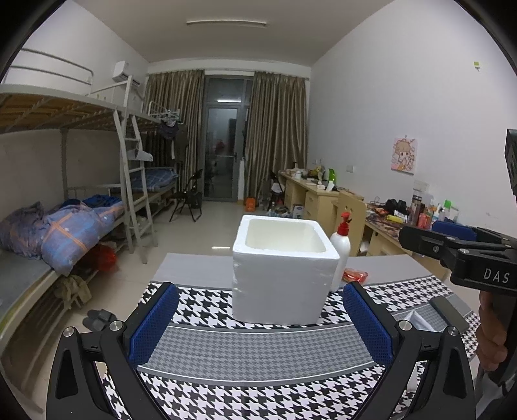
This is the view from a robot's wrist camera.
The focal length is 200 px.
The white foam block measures 16.4 cm across.
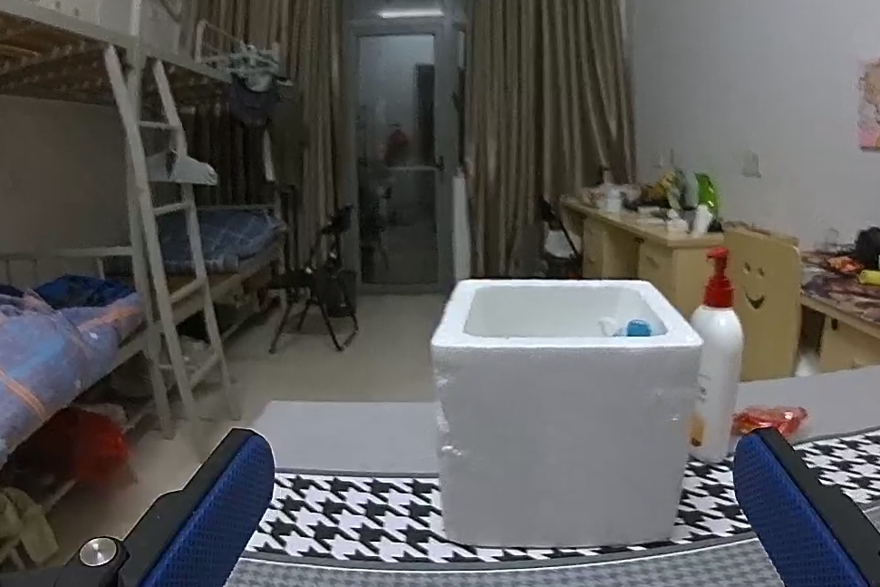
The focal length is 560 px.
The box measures 16.3 cm across.
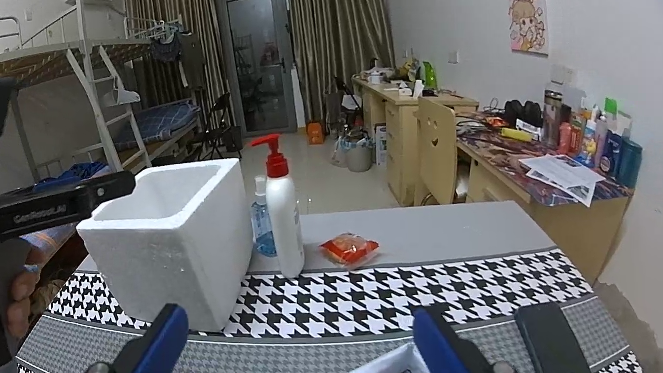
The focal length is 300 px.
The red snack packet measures 7.6 cm across.
